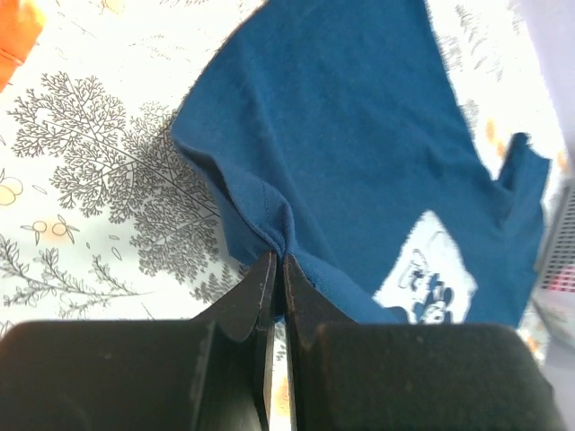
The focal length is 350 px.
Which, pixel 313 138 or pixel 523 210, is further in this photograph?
pixel 523 210

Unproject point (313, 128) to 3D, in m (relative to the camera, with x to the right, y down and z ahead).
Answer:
(0.027, -0.073, 0.287)

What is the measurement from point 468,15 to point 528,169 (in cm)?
26.5

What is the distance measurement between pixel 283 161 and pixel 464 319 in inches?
14.39

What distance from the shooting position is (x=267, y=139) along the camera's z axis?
0.257 meters

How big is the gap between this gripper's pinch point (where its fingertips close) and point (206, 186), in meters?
0.108

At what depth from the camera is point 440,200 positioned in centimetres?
40.7

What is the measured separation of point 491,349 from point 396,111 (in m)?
0.347

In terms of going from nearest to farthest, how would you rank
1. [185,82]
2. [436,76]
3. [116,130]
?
[116,130], [185,82], [436,76]

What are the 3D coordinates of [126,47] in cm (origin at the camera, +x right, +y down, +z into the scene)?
(-8.9, -9.9, 20.0)

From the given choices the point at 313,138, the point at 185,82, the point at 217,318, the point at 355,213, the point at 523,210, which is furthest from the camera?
the point at 523,210

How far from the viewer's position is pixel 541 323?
25.99 inches

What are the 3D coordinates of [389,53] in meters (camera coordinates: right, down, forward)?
(0.103, -0.157, 0.332)

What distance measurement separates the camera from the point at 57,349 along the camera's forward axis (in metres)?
0.032

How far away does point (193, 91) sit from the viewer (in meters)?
0.225

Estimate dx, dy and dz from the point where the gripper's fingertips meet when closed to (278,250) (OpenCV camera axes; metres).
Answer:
(0.001, -0.006, -0.008)

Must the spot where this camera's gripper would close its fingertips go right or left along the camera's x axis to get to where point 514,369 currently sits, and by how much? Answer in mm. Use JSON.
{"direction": "right", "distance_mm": 22}

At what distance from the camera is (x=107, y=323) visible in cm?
3.4

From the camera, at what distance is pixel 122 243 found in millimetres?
209

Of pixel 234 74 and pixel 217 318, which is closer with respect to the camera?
pixel 217 318

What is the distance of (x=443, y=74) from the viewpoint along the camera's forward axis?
0.384 metres

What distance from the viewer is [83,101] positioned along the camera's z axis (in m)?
0.190

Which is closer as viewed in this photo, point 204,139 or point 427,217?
point 204,139

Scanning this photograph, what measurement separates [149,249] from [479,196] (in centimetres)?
41.6

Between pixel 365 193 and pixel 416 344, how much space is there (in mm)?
306

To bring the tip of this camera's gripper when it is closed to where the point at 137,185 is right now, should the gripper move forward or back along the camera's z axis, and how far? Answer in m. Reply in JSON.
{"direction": "forward", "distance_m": 0.062}

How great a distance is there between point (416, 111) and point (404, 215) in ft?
0.356
